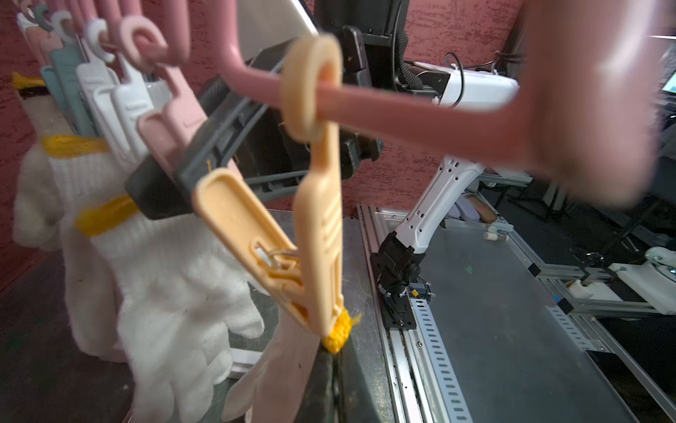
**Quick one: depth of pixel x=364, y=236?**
72.1 centimetres

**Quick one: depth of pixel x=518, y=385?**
45.8 centimetres

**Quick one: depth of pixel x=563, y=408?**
44.0 centimetres

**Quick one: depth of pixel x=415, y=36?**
56.2 centimetres

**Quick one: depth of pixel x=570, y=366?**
50.5 centimetres

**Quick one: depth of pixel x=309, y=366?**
11.4 centimetres

